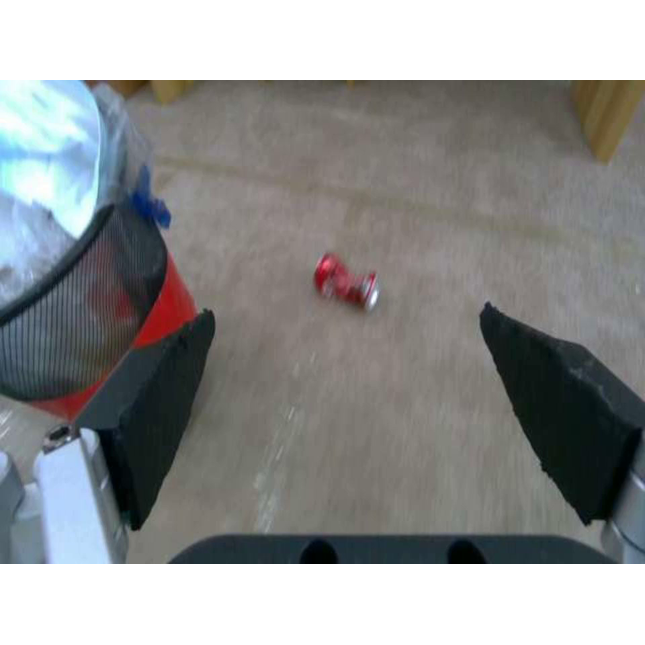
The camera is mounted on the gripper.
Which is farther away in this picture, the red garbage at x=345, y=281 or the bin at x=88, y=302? red garbage
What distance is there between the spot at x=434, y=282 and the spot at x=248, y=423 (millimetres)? 400
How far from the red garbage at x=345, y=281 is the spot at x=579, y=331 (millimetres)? 408
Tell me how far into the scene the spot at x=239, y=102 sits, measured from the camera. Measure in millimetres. 1131
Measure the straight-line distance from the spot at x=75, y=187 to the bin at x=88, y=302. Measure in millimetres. 70
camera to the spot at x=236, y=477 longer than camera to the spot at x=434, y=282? no
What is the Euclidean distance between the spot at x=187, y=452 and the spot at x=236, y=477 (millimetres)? 86
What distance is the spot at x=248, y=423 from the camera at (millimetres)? 506
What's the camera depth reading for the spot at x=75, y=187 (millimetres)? 263
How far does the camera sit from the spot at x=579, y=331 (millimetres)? 560
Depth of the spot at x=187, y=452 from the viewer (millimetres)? 489
